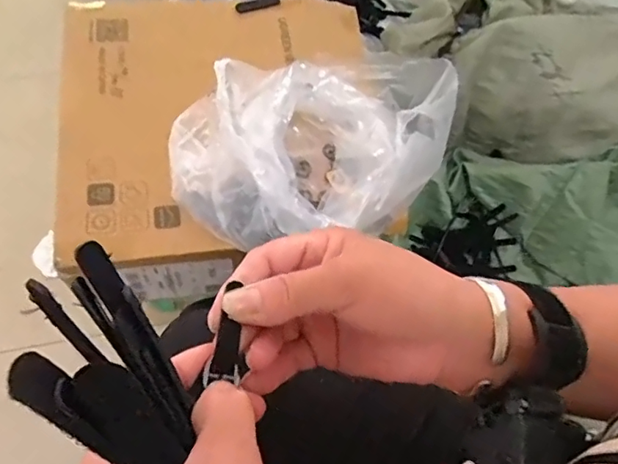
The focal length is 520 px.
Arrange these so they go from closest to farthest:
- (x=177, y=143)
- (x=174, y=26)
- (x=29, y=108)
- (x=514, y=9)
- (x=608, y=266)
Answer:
1. (x=177, y=143)
2. (x=174, y=26)
3. (x=608, y=266)
4. (x=514, y=9)
5. (x=29, y=108)

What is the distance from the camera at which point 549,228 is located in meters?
0.801

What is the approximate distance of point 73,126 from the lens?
58.3 centimetres

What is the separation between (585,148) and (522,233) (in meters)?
0.172

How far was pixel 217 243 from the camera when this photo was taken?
0.543 metres

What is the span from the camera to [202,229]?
551 millimetres

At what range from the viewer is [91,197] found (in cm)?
55.3

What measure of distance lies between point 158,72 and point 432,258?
21.19 inches

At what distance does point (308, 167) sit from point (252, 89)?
0.354ft

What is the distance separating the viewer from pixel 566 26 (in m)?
0.827

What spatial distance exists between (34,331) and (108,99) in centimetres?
46.3

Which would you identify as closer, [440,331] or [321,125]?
[440,331]

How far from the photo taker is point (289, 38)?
679 mm

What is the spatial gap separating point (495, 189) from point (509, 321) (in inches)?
24.95

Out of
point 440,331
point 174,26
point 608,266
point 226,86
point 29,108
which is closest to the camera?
point 440,331

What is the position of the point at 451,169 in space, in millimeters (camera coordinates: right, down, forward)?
(249, -110, 913)

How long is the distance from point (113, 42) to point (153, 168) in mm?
181

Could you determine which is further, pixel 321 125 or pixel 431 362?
pixel 321 125

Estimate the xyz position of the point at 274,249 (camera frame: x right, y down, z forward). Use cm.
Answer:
(-1.8, 0.9, 26.8)

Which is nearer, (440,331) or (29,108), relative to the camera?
(440,331)

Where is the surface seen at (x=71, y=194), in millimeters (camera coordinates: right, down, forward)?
(-252, -40, 552)

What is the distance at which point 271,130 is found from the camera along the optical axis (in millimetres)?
485

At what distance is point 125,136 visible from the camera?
59.0cm
